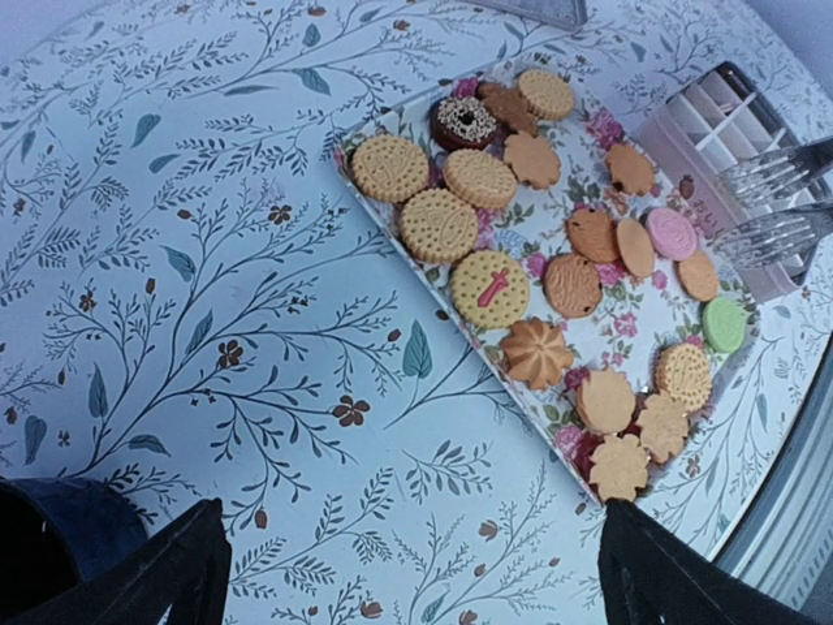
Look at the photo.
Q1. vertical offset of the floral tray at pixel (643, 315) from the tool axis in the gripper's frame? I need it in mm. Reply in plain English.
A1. Go 37 mm down.

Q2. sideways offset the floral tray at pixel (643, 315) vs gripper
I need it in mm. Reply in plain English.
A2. About 156 mm right.

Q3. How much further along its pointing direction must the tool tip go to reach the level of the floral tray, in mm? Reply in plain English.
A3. About 184 mm, forward only.

